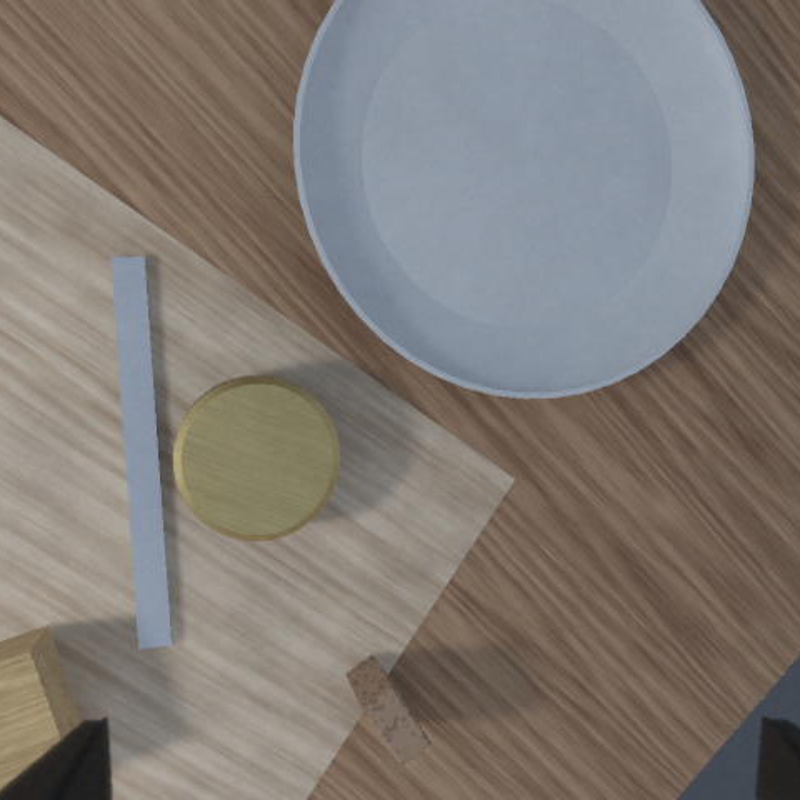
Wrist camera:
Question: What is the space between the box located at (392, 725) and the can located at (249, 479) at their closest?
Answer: about 0.090 m

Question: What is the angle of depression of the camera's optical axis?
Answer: about 76 degrees

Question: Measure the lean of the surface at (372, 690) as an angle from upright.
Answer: about 1 degree

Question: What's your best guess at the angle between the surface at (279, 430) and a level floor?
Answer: about 0 degrees

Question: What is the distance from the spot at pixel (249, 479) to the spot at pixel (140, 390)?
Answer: about 0.076 m

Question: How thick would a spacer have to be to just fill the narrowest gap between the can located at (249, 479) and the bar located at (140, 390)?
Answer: about 0.008 m

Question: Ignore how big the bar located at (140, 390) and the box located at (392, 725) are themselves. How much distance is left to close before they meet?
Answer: about 0.098 m

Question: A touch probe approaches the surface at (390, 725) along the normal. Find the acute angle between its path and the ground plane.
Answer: about 90 degrees

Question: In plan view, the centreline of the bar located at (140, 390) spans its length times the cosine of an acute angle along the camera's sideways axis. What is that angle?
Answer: about 87 degrees

